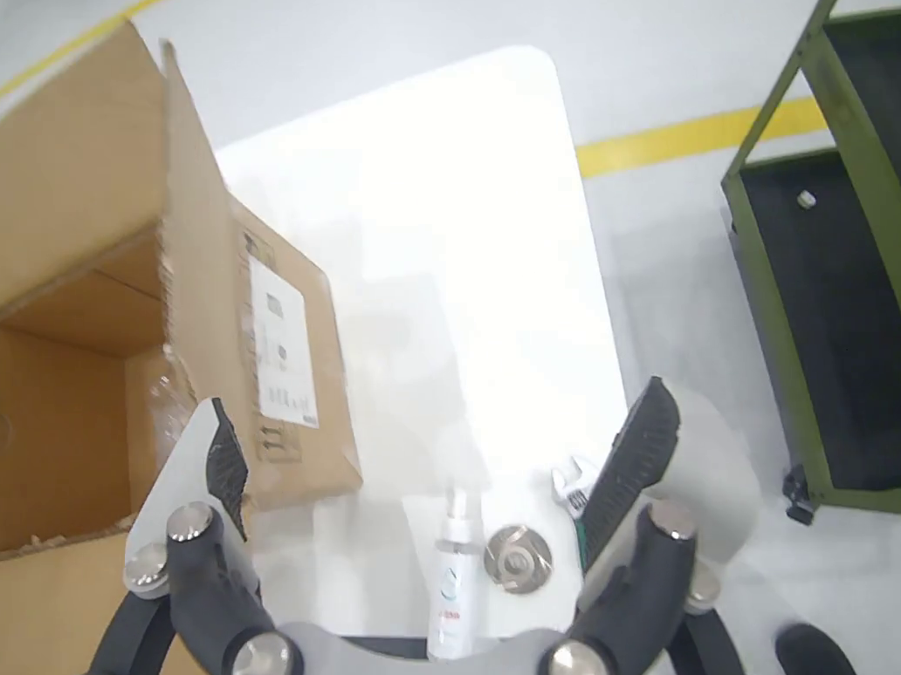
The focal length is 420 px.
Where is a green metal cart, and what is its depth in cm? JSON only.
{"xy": [873, 287], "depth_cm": 70.6}
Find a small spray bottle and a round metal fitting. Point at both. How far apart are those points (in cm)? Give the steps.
Small spray bottle: pixel (452, 577), depth: about 33.4 cm
Round metal fitting: pixel (517, 559), depth: about 34.4 cm
Difference across the image: about 5.5 cm
Depth difference = 34.4 - 33.4 = 1.0 cm
Straight-line distance = sqrt(difference across the image^2 + depth difference^2) = sqrt(5.5^2 + 1.0^2) = 5.6 cm
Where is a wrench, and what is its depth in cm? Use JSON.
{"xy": [573, 489], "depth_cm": 34.6}
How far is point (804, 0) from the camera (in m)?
0.973
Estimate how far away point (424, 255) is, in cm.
43.5
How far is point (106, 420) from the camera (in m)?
0.480
